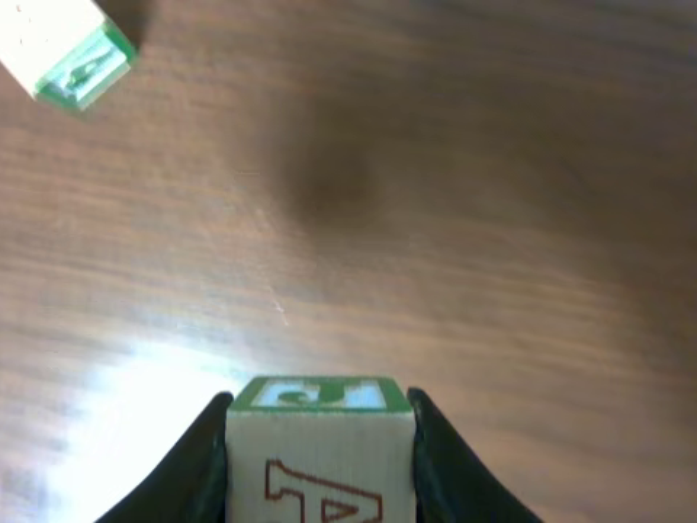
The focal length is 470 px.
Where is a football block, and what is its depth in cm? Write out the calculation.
Position in the image: (321, 430)
Edges: (227, 449), (411, 449)
Size in pixels = 411 - 227 = 184 px
Actual size ≈ 3.0 cm
Distance from the camera = focal length · actual size / size in pixels = 470 · 3.0 / 184 = 7.7 cm
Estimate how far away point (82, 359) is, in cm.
16.5
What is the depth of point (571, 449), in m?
0.18
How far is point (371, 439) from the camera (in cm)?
7.6
